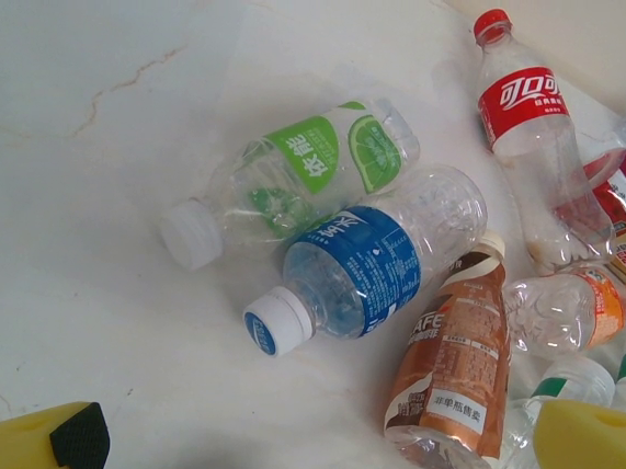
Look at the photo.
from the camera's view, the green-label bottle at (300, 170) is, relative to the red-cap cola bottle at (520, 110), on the left.
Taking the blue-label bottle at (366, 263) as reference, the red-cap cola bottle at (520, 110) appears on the right side in the photo.
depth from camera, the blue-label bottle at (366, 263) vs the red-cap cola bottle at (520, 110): closer
